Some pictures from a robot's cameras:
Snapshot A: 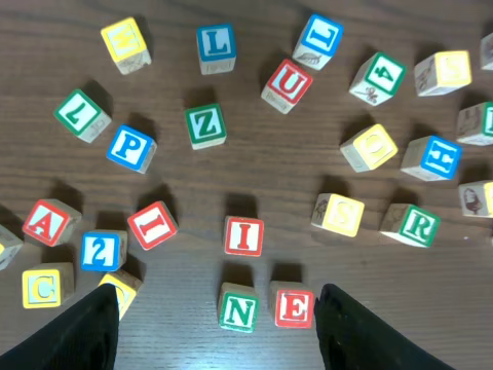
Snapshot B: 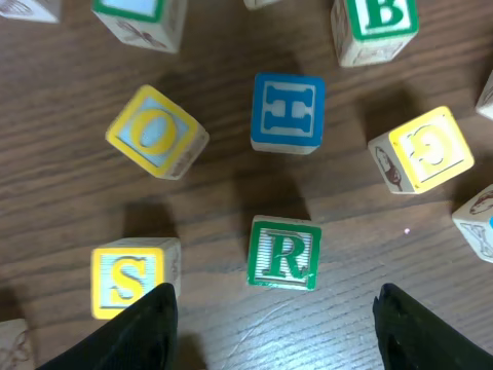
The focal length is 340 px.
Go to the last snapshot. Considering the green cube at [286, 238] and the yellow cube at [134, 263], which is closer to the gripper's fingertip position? the green cube
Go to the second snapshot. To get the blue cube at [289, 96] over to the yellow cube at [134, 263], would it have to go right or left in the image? left
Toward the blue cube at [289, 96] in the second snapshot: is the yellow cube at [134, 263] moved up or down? up
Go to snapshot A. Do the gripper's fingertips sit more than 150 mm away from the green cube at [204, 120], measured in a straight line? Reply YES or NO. YES
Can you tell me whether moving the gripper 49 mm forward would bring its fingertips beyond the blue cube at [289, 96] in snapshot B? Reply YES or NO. NO
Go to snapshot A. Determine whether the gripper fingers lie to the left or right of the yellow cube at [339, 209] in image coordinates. left
